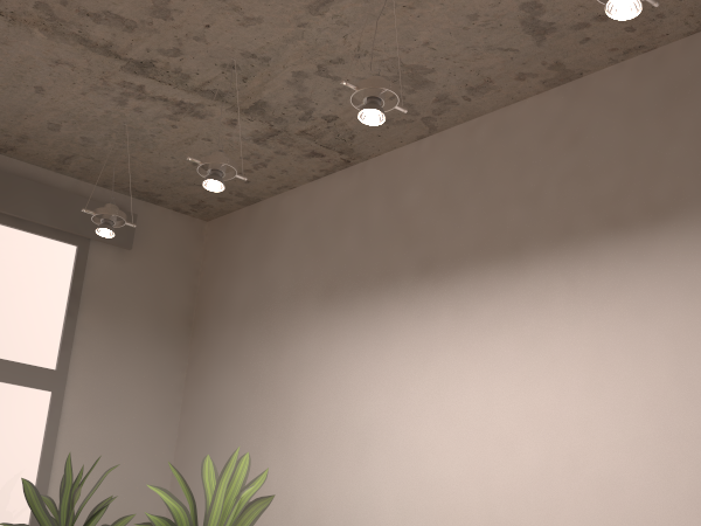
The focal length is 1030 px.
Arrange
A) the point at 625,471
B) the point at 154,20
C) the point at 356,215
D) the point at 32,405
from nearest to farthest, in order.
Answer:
the point at 625,471, the point at 154,20, the point at 356,215, the point at 32,405

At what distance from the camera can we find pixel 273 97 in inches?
151

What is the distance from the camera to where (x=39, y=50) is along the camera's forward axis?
3666mm

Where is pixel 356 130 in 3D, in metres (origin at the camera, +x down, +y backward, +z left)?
(-0.51, -4.02, -0.03)

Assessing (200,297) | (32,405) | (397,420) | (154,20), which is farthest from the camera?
(200,297)

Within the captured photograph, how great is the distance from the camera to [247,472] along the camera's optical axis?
3.35 metres

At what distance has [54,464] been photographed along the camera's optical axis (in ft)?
15.0

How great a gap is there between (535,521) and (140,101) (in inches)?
84.5

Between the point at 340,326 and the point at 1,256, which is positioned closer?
the point at 340,326

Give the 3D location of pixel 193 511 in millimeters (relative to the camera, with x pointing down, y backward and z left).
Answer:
(775, -3187, 491)

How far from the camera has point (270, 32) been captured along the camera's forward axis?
3.37 meters

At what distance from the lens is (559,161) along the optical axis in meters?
3.41

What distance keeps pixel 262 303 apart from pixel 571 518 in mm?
2063

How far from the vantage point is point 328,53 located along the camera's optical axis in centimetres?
346

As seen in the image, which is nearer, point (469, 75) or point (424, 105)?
point (469, 75)

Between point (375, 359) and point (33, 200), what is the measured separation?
1827 millimetres

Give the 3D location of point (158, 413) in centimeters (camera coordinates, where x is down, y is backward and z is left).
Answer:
(72, -493, 92)

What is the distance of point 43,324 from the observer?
465cm

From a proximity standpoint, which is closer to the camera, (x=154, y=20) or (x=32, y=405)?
(x=154, y=20)

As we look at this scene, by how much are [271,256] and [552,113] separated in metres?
1.66

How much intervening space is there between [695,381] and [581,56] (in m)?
1.13

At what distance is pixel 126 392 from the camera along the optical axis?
4.85 metres

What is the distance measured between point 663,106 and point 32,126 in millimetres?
2565
